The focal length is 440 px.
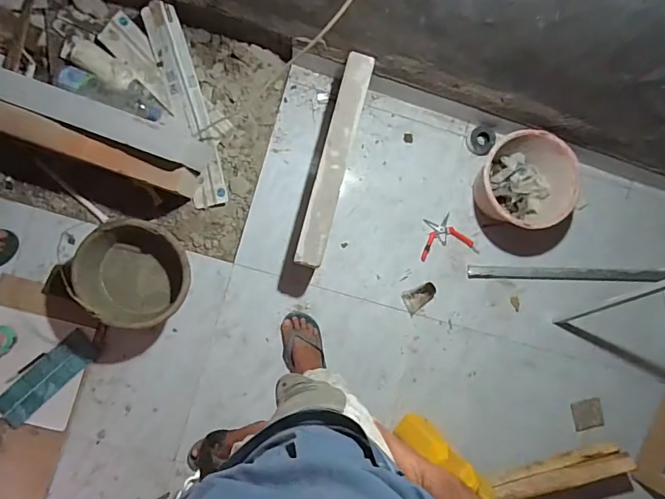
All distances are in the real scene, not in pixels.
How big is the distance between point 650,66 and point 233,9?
1.070m

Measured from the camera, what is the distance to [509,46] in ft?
3.579

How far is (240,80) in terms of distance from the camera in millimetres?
1462

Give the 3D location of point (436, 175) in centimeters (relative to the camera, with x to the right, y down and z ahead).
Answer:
(35.1, -25.1, 149.9)

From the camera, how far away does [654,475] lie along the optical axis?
4.782 ft

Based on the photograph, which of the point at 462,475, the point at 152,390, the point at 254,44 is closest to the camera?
the point at 462,475

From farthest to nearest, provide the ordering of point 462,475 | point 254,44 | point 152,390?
point 254,44 → point 152,390 → point 462,475

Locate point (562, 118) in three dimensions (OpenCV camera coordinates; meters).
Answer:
(0.676, -0.387, 1.308)

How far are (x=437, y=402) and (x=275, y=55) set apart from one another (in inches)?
49.07

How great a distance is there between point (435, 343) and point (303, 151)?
0.753m

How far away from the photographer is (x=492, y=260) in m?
1.470

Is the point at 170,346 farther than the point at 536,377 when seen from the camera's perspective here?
No

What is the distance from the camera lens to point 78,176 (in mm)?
1372

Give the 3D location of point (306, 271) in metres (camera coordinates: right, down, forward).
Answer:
(-0.082, 0.067, 1.385)

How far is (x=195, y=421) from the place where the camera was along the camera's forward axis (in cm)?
129.4

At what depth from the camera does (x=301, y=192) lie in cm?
140.0

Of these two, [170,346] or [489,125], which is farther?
[489,125]

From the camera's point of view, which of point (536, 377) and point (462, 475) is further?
point (536, 377)

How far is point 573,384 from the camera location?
1470 millimetres

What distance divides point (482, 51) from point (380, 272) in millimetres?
689

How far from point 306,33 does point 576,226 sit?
43.06 inches

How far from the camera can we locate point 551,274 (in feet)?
5.104

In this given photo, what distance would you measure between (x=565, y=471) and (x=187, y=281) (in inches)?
49.31
